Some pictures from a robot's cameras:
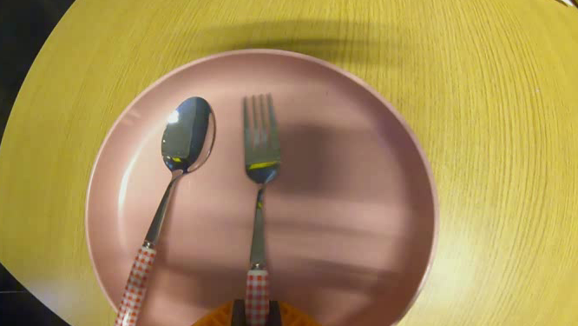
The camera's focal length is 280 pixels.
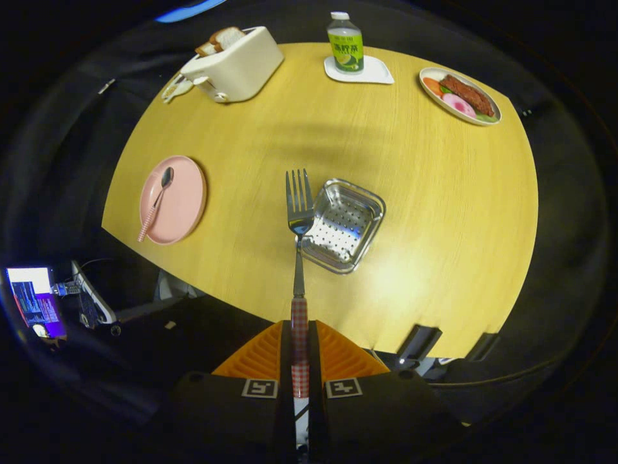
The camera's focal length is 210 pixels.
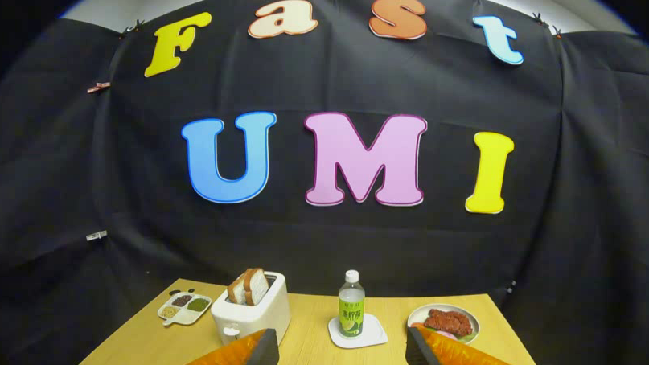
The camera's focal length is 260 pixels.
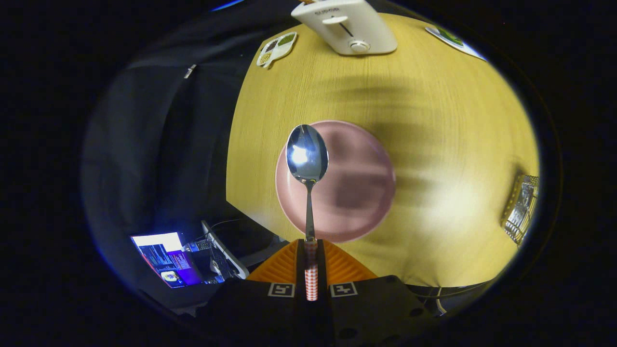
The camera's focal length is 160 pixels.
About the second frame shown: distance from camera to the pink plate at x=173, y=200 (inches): 14.8
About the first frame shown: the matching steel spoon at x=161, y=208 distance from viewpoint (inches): 6.3
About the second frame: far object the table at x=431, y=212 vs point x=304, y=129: point x=304, y=129
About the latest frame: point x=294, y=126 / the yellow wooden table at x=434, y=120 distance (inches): 9.7
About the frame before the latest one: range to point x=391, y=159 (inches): 29.4
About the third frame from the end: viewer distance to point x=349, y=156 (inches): 12.3
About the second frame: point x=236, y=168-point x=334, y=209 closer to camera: point x=334, y=209
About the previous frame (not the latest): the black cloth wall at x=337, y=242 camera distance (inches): 31.3
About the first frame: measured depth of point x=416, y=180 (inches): 5.2
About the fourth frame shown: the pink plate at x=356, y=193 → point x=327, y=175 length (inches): 2.3
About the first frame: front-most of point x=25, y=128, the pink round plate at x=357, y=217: pink round plate at x=357, y=217
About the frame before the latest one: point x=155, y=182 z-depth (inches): 32.1
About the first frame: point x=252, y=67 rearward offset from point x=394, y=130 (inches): 1.1
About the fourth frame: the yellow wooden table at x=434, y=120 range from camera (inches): 5.9
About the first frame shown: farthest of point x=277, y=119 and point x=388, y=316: point x=277, y=119
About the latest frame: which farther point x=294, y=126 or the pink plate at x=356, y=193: point x=294, y=126
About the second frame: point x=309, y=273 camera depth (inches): 12.3
